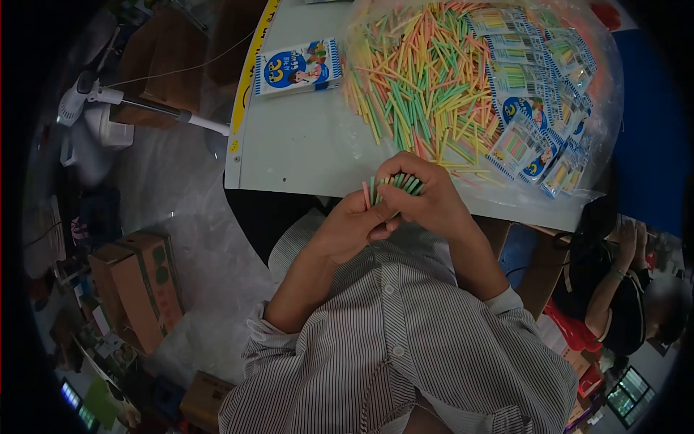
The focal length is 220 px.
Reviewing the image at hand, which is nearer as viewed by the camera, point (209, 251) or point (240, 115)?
point (240, 115)

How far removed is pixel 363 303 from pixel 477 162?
0.24m

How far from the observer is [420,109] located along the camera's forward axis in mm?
250

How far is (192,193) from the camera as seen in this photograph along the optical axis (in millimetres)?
863

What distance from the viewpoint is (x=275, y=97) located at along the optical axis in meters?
0.24

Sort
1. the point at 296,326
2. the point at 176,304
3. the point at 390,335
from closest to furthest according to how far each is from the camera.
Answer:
1. the point at 390,335
2. the point at 296,326
3. the point at 176,304

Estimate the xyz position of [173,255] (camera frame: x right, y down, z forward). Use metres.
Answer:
(-1.089, 0.168, 0.919)

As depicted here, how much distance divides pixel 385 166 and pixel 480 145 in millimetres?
173

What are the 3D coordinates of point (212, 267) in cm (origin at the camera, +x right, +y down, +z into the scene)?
(-80.5, 22.2, 97.6)

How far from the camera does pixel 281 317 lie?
260 mm

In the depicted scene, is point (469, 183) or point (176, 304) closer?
point (469, 183)

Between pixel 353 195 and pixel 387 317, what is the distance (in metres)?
0.14

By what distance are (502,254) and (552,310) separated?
0.56 meters

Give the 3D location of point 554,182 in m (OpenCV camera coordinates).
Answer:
(0.349, -0.080, 0.285)

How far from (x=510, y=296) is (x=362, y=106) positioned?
0.34 meters

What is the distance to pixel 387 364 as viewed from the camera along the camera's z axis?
0.638 feet

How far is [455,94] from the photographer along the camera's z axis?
0.24 metres

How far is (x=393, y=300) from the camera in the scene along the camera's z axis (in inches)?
9.84

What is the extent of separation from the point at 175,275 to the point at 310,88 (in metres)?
1.36

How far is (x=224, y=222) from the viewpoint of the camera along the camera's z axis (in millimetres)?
944

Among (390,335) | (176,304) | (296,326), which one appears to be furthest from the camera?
(176,304)

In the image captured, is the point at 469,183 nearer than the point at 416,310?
No

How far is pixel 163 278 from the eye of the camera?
791 millimetres
